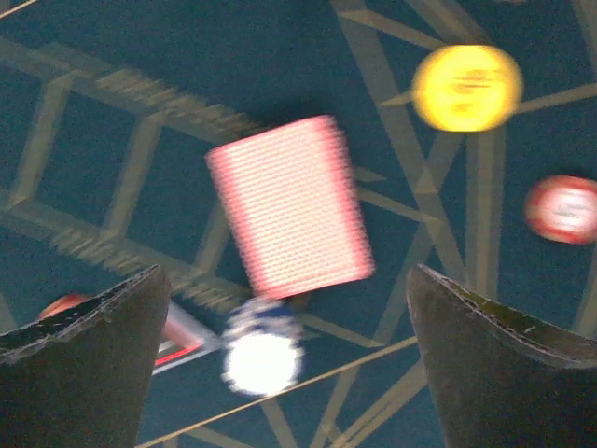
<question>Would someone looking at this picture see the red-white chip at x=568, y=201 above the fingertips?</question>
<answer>Yes</answer>
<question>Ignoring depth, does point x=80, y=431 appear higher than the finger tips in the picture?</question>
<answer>No</answer>
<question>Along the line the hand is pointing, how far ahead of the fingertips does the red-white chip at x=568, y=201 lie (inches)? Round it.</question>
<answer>3 in</answer>
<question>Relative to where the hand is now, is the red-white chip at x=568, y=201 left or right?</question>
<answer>Right</answer>
